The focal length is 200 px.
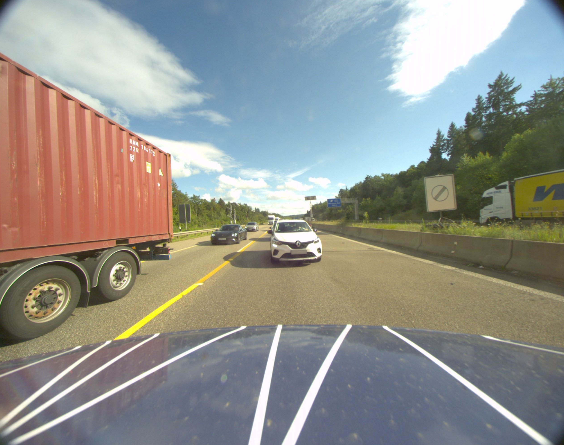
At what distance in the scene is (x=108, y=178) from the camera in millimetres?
4060

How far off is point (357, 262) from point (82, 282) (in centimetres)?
758

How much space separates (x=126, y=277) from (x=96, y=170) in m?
2.28

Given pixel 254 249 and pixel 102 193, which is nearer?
pixel 102 193

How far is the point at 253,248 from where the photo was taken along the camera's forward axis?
12.4 metres

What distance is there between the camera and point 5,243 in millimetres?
2517

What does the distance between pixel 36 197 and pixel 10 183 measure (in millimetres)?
309

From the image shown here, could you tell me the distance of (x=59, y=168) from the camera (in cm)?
314

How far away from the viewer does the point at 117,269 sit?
4.19 metres

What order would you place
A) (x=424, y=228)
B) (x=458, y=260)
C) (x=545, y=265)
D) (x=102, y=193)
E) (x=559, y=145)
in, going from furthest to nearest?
(x=559, y=145)
(x=424, y=228)
(x=458, y=260)
(x=545, y=265)
(x=102, y=193)

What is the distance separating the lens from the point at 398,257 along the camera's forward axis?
847 centimetres

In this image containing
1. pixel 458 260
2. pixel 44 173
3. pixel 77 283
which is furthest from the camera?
pixel 458 260

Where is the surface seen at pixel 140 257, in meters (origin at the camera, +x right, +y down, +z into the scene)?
(-4.18, 1.04, 6.04)

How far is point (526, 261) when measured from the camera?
5.23 m

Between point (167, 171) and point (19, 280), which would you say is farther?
point (167, 171)

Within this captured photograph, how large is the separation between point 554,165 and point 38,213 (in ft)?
115

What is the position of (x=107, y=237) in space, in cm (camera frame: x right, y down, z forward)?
(-342, 30, 400)

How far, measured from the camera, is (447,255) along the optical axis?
297 inches

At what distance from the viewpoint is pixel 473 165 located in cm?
2925

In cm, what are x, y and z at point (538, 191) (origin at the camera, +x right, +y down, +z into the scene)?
(1739, -211, 1397)

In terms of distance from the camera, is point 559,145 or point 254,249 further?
point 559,145

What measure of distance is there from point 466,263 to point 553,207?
43.3ft

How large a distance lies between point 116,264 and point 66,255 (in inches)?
39.5
